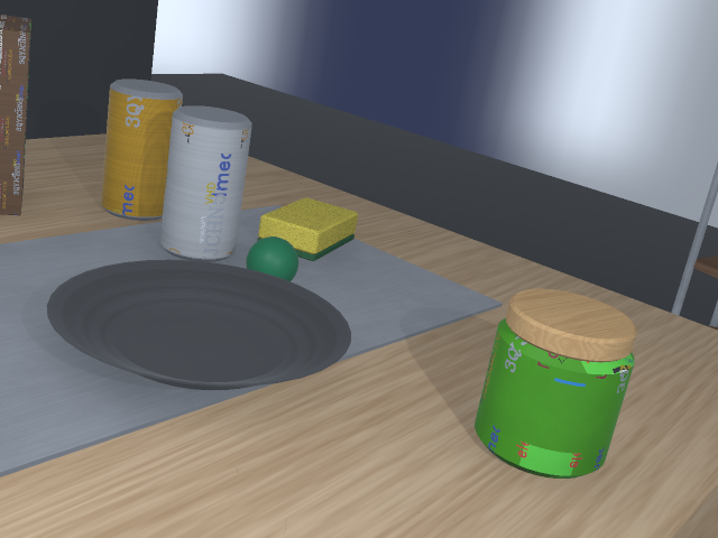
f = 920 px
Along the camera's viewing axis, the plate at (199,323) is 26.0 inches out.
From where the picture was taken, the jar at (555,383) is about 20.8 inches away.
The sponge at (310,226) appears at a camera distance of 32.9 inches.
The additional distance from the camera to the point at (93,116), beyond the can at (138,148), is 15.1 inches.
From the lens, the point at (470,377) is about 26.3 inches away.
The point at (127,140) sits 33.0 inches from the camera.
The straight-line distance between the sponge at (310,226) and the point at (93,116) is 20.5 inches.
